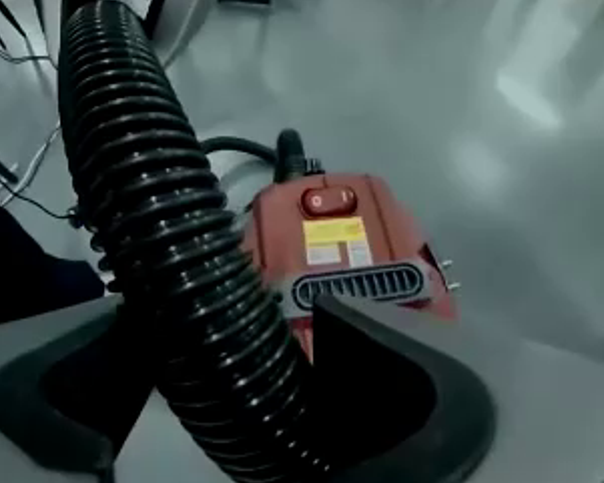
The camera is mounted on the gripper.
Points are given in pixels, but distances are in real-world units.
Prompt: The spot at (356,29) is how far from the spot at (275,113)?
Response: Somewhere around 0.617 m.

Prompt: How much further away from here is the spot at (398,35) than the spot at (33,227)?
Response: 0.400 m farther.

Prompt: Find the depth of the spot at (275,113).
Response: That's 0.885 m.

